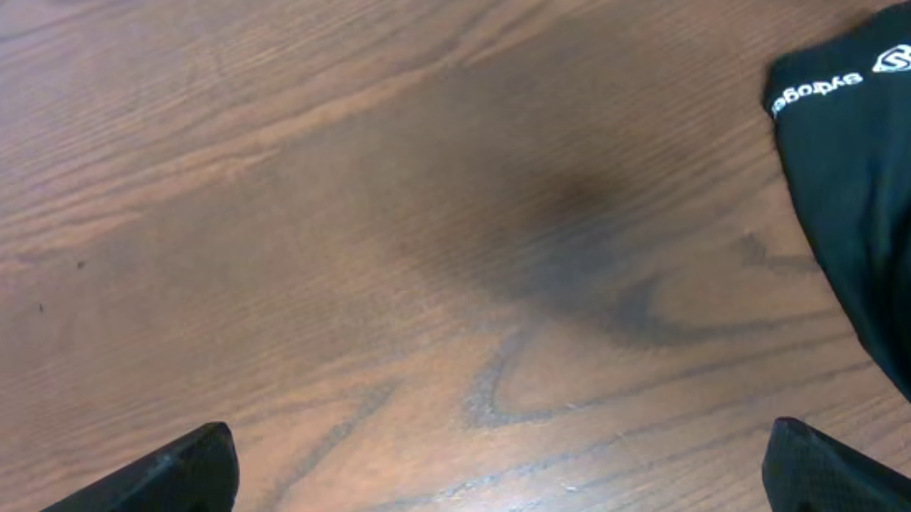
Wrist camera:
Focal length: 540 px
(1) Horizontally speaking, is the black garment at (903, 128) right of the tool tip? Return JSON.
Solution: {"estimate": true}
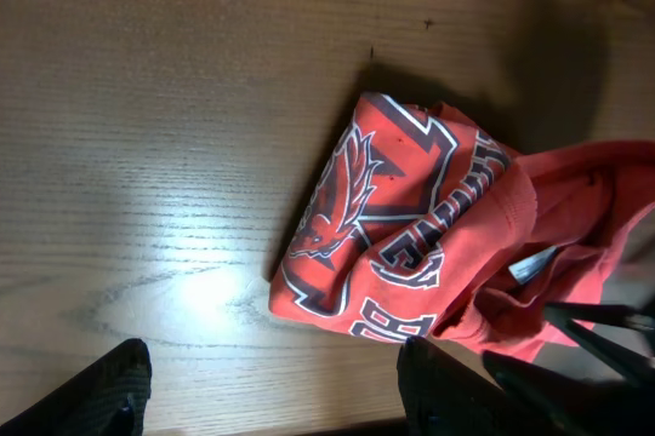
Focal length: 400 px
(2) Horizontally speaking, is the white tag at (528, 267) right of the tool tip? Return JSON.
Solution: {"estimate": true}
